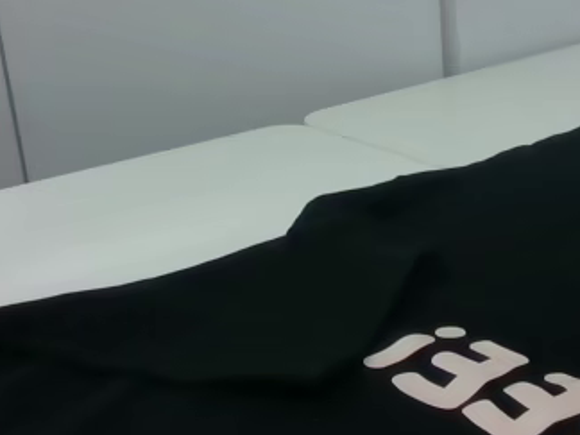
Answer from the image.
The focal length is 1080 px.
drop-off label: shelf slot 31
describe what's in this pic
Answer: Dark fabric with pale printed shapes lies across two white tabletops, with a grey panelled surface behind them.
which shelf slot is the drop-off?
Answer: The drop-off is shelf slot 31.
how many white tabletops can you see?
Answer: There are two white tabletops.
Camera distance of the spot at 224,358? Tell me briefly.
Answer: Maybe 49.3 centimetres.
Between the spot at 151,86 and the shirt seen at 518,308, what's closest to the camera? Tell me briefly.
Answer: It looks like the shirt seen at 518,308 is nearer.
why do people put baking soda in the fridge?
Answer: It helps absorb unwanted smells.
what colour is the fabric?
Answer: Black
